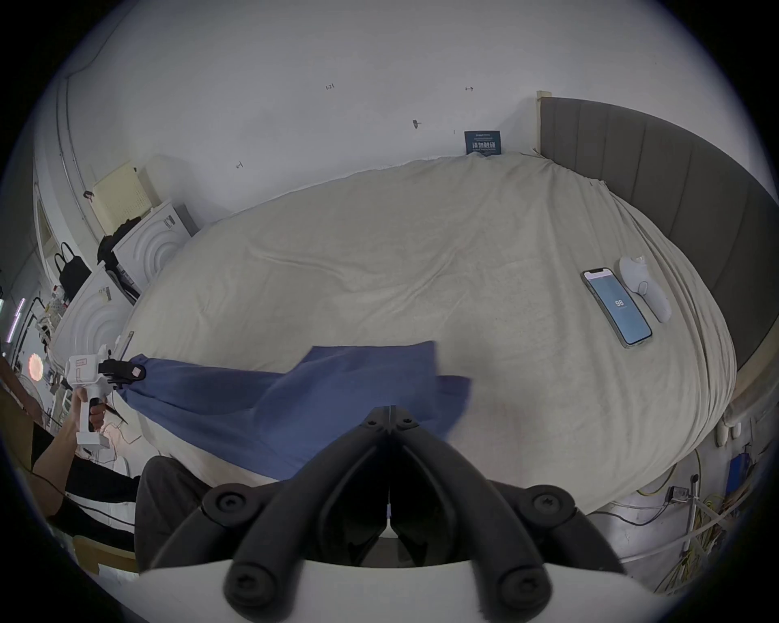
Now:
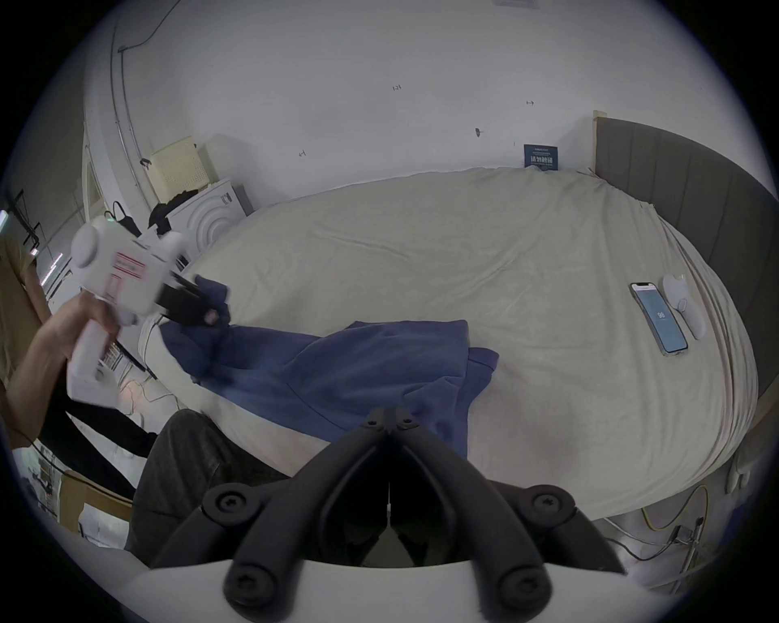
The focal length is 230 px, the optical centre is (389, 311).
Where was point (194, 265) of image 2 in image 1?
[143, 299]
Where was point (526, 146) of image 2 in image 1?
[467, 133]
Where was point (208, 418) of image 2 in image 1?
[178, 462]
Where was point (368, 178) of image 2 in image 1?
[307, 183]
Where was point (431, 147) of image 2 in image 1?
[369, 144]
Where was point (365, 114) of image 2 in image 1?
[299, 118]
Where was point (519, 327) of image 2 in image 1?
[456, 341]
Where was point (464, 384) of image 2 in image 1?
hidden
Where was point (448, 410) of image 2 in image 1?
hidden
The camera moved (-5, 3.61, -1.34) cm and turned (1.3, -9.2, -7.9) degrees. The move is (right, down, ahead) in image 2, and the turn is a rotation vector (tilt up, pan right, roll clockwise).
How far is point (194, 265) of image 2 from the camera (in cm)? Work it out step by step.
Match in image 1: (143, 299)
Lens distortion: too large to triangulate
Depth: about 88.0 cm
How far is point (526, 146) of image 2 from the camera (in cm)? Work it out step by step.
Match in image 1: (467, 133)
Lens distortion: too large to triangulate
Depth: about 78.8 cm
